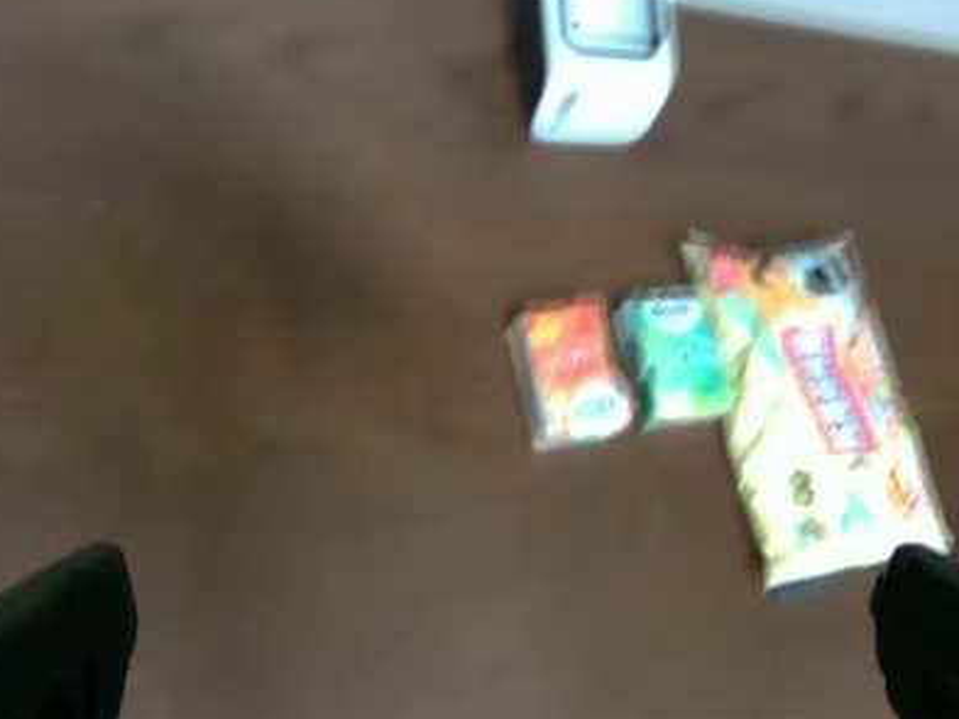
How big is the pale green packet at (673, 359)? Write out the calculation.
Physical span ≈ 7.9 cm
Edge pixels: (654, 292), (691, 421)
Span in pixels = √((691 − 654)² + (421 − 292)²) = 134 px
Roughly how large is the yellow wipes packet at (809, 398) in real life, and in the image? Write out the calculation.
Physical span ≈ 19.0 cm
Edge pixels: (766, 251), (859, 565)
Span in pixels = √((859 − 766)² + (565 − 251)²) = 327 px
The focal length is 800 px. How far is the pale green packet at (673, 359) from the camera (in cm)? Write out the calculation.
Depth = focal length × physical span ÷ span in pixels = 800 × 7.9 ÷ 134 = 47.2 cm
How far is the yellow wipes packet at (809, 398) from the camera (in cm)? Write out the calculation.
Depth = focal length × physical span ÷ span in pixels = 800 × 19.0 ÷ 327 = 46.5 cm
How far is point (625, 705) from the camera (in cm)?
40.0
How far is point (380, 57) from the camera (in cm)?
52.0
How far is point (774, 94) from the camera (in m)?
0.630
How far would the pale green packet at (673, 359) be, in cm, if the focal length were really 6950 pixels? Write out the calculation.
Depth = focal length × physical span ÷ span in pixels = 6950 × 7.9 ÷ 134 = 409.7 cm
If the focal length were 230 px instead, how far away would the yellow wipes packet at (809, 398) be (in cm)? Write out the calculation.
Depth = focal length × physical span ÷ span in pixels = 230 × 19.0 ÷ 327 = 13.4 cm
